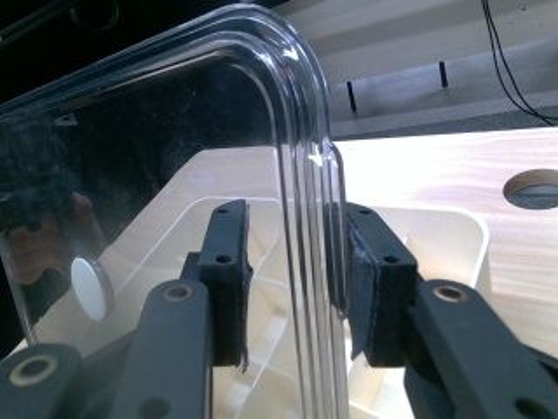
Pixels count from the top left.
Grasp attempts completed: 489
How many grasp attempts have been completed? 489 grasp attempts
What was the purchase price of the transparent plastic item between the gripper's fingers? The purchase price of the item cannot be determined from the photograph.
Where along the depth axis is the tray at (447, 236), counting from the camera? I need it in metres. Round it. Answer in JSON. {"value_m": 0.26}
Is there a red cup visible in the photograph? No, there is no red cup visible in the photograph.
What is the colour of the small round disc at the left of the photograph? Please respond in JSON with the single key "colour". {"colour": "white"}
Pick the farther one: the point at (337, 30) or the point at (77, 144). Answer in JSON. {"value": "point at (337, 30)"}
